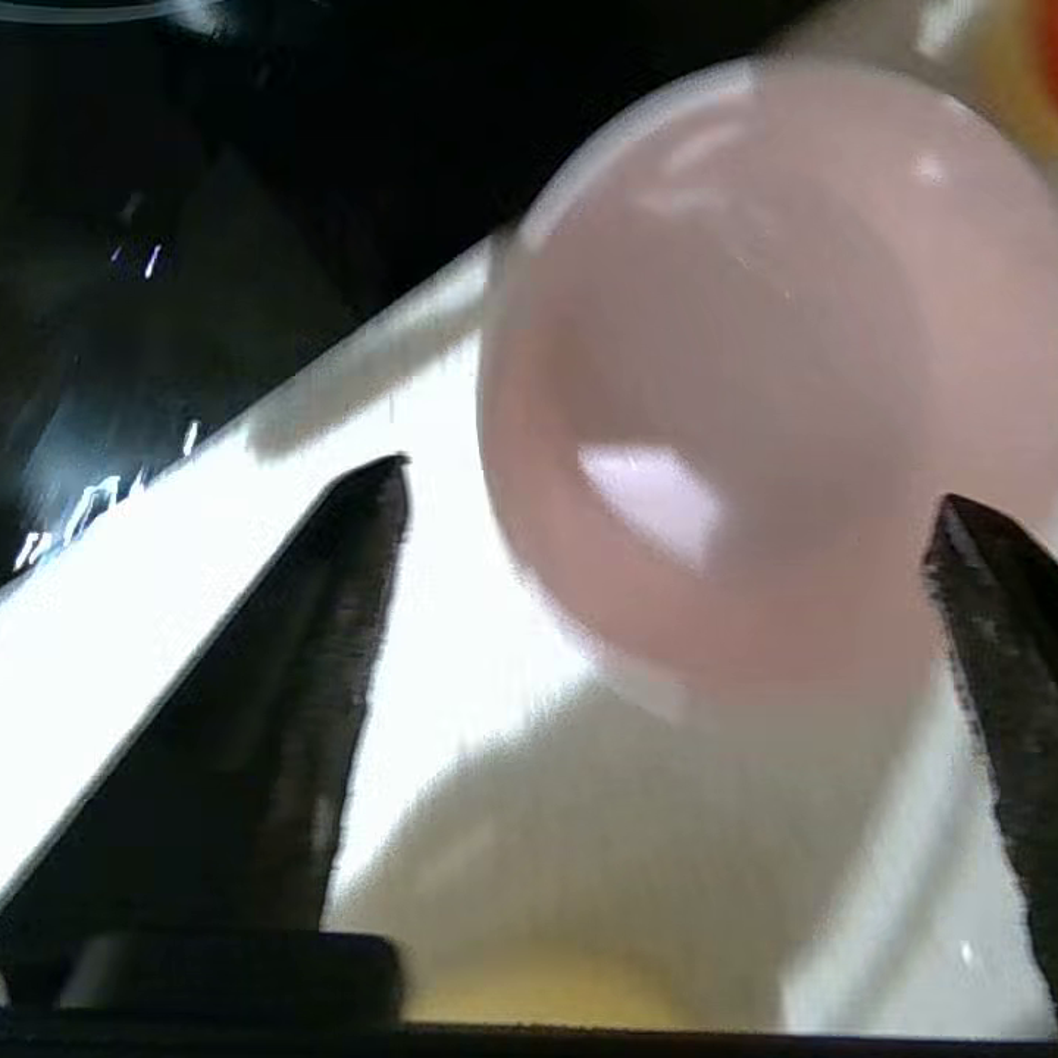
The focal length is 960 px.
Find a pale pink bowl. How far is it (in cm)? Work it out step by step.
Location: (789, 335)
Endpoints: (580, 626), (981, 121)
Size in pixels = √((981 − 580)² + (626 − 121)²) = 645 px
Physical size ≈ 15.6 cm
Distance from the camera = focal length × physical size / size in pixels = 960 × 15.6 / 645 = 23.2 cm
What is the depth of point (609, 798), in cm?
27.4
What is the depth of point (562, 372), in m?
0.241
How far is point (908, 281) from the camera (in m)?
0.242
